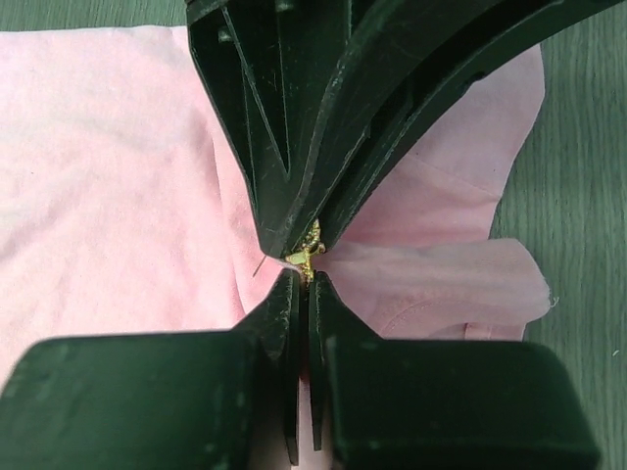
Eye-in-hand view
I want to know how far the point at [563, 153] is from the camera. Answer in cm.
Around 17.2 cm.
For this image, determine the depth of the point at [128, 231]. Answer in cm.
21.3 cm from the camera.
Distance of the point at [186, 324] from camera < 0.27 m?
yes
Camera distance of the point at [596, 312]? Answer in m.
About 0.160 m.
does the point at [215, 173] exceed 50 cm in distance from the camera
no
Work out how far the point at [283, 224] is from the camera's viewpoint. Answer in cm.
Roughly 12.1 cm from the viewpoint.
